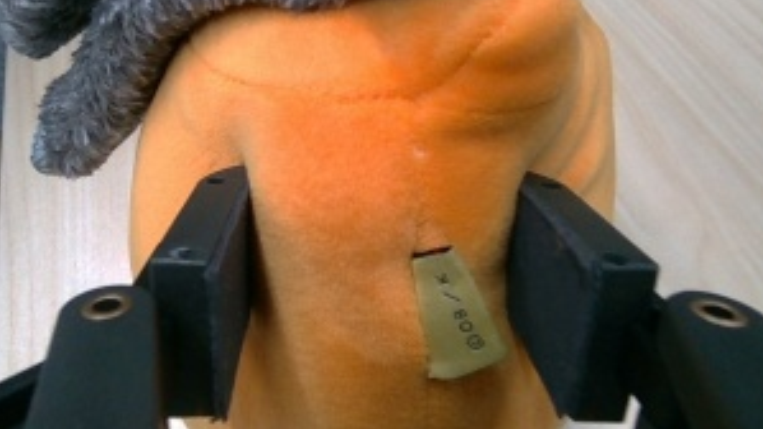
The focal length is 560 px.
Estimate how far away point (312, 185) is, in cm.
9.2
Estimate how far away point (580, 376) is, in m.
0.070
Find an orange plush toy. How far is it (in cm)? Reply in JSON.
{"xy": [391, 77], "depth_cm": 8.8}
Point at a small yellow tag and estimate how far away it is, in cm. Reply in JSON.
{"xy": [465, 346], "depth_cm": 8.0}
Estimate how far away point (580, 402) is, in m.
0.071
